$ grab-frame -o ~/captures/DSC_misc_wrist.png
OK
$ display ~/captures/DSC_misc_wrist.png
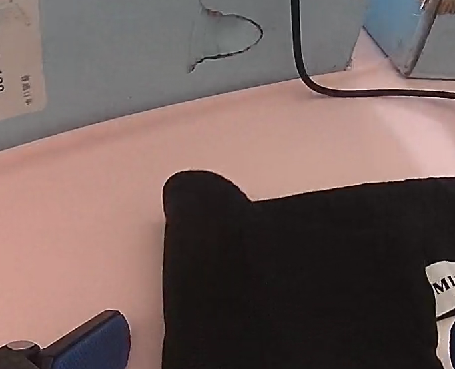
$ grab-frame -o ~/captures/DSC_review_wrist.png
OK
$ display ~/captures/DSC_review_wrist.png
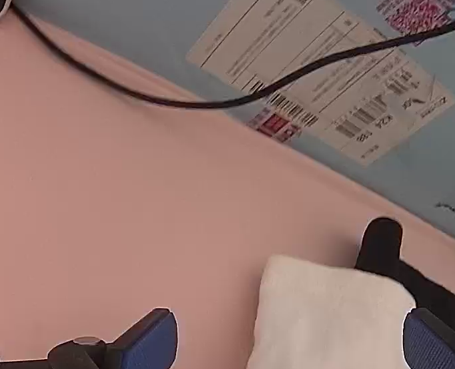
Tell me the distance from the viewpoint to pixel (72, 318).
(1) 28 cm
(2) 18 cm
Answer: 2
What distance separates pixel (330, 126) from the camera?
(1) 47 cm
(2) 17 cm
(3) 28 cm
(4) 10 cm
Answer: 3
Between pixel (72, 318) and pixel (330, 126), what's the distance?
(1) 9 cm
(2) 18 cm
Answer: 2
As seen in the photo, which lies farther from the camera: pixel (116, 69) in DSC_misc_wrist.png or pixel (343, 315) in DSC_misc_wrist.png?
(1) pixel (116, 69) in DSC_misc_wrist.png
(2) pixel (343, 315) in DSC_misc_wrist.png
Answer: 1
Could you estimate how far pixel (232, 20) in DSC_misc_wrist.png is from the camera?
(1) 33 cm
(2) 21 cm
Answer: 2
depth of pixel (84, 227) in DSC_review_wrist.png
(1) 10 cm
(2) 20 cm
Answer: 2
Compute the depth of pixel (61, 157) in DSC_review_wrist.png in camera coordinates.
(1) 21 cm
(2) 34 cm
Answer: 1
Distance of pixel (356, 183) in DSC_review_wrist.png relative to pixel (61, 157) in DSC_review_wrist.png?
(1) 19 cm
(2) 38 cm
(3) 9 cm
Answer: 1
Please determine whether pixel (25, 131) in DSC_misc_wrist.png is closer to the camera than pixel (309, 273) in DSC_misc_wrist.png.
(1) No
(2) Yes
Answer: 1
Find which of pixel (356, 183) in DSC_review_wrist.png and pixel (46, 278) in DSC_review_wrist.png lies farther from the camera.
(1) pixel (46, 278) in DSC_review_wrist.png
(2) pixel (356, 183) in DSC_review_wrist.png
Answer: 2
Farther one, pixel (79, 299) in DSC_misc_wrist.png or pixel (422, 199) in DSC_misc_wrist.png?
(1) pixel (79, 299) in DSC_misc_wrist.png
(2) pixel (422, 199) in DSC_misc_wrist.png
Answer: 2
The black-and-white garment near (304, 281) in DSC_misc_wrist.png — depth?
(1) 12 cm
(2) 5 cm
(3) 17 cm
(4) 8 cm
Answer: 3
